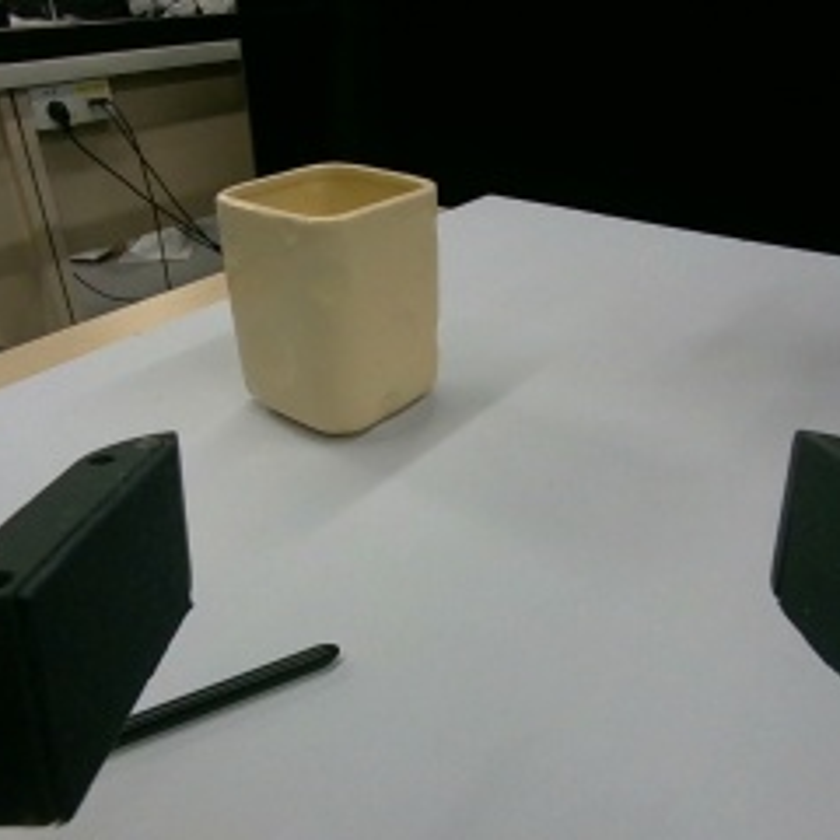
In this image, the depth of the cream square cup is roughly 12.1 inches.
The pen at pixel (302, 663) has a depth from the camera of 9.5 inches.
Width-wise, the cream square cup comes in at 3.8 inches.
